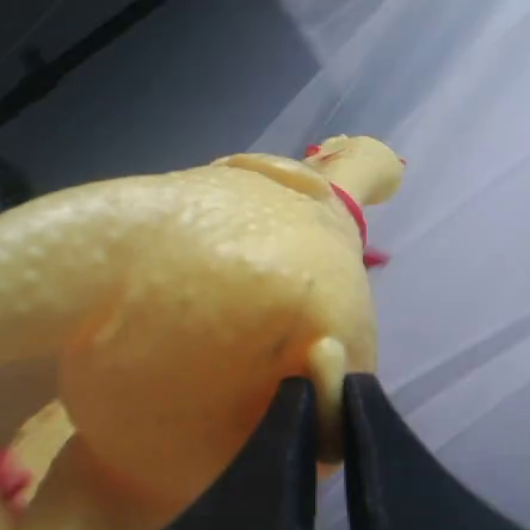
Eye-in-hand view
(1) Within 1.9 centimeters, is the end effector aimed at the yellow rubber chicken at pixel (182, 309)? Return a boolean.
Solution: False
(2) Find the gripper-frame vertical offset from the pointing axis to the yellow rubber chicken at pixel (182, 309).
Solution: Up 2.3 centimeters
